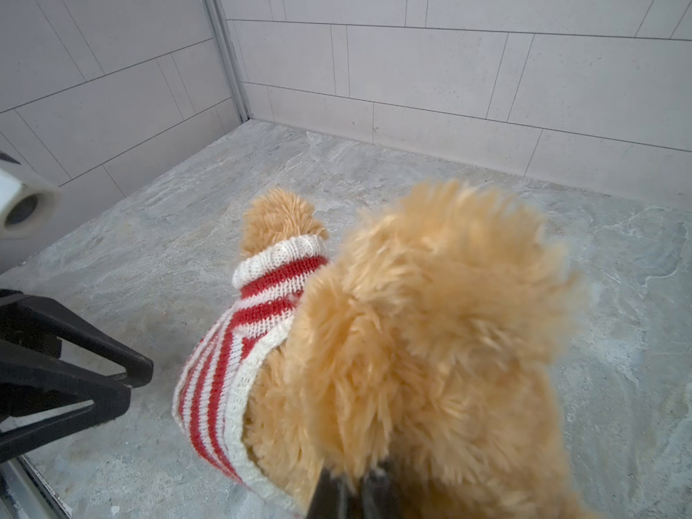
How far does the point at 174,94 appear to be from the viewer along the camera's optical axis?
2.329ft

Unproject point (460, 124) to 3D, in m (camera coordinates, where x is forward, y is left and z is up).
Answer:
(0.590, -0.226, 0.244)

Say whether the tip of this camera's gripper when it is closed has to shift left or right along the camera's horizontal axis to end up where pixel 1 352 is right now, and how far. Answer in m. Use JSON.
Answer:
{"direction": "left", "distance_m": 0.155}

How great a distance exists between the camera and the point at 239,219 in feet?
1.753

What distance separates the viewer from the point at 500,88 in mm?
524

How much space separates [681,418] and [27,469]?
25.90 inches

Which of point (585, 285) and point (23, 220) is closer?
point (23, 220)

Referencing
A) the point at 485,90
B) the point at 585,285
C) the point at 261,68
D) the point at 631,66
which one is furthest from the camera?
the point at 261,68

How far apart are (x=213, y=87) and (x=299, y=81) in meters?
0.236

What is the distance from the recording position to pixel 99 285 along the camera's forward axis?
452mm

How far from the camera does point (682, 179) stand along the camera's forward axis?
0.464m

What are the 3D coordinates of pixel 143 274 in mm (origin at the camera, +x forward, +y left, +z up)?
(460, 317, -24)

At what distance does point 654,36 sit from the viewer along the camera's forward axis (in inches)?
16.02

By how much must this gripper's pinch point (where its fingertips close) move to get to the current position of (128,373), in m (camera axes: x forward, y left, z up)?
(0.092, 0.138, -0.011)

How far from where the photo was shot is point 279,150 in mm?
700

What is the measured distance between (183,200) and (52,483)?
0.445 metres

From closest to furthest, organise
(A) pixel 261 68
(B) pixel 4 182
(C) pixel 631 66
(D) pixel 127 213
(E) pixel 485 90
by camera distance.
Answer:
(B) pixel 4 182
(C) pixel 631 66
(E) pixel 485 90
(D) pixel 127 213
(A) pixel 261 68

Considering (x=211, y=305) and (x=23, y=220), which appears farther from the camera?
(x=211, y=305)

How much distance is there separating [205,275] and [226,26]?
0.624m

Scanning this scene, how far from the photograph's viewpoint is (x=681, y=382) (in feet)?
0.969

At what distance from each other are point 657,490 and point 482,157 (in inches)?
20.52

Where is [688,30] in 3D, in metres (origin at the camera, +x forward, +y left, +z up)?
(0.390, -0.432, 0.269)

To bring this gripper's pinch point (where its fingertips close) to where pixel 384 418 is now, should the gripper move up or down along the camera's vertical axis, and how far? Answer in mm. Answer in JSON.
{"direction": "up", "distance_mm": 22}

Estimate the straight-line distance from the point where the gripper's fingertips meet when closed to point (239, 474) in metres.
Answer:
0.048

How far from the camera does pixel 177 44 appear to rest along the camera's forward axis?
0.690 metres

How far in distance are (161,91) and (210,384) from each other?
0.776 metres

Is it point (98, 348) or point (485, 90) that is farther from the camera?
point (485, 90)
